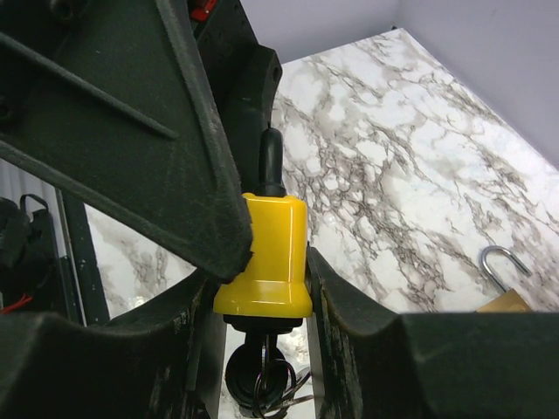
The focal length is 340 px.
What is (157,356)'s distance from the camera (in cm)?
6.0

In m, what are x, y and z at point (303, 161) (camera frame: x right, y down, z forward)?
(0.035, -0.080, 0.560)

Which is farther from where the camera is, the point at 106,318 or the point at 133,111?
the point at 106,318

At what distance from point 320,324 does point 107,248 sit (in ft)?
1.546

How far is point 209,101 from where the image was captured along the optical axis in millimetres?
85

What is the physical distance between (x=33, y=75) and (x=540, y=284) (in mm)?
571

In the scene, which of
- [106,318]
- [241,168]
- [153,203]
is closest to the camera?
[153,203]

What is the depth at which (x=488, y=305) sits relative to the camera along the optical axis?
434 mm

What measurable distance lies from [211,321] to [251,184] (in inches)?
2.98

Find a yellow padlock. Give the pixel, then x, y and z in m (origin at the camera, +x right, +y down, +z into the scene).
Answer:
(266, 253), at (-0.004, 0.012, 0.094)

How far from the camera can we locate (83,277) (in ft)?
1.530

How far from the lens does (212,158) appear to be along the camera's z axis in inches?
3.14

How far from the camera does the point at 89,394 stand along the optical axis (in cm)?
4.5

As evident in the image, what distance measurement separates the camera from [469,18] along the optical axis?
0.602 metres

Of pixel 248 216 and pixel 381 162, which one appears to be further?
pixel 381 162

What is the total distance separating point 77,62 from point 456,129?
62.9 cm

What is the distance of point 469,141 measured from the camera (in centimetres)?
58.2

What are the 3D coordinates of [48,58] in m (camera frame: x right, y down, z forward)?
(-0.061, -0.040, 0.088)
